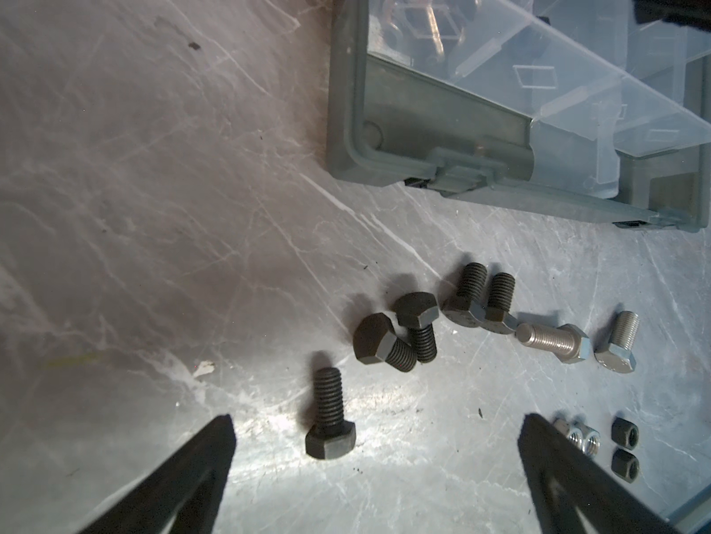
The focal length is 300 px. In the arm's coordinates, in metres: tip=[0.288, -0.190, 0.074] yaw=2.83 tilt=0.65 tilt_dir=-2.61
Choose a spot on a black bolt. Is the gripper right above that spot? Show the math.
Black bolt: pixel (329, 416)
Spot straight below the gripper: (326, 379)
Offset right in the image ≈ 0.001 m
Offset up in the image ≈ -0.016 m
Image right, in the arm's axes = (cos(yaw), sin(yaw)) = (cos(2.83), sin(2.83)) = (-0.952, 0.307)
Image up, in the arm's axes = (-sin(yaw), cos(yaw)) = (-0.307, -0.952)
Move = offset right × image right + offset up × image up = 0.001 × (-0.952, 0.307) + (-0.016) × (-0.307, -0.952) = (0.004, 0.016) m
Goal = tip + move = (0.288, -0.190) + (0.004, 0.016) = (0.292, -0.174) m
Length of the move = √(0.004² + 0.016²) = 0.016 m
Lined up (within 0.02 m)? 0.016 < 0.02, so yes
